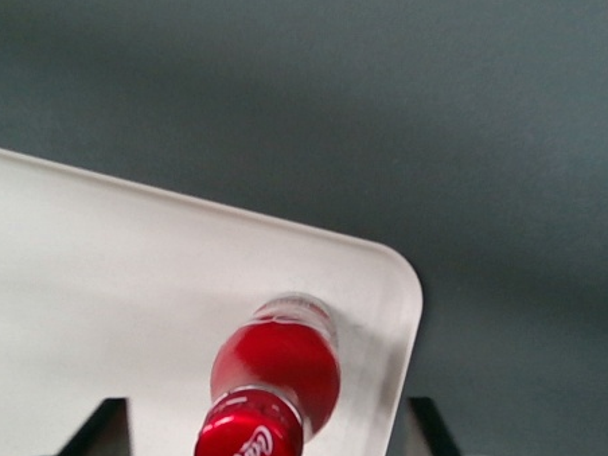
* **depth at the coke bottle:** 149 mm.
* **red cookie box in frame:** False.
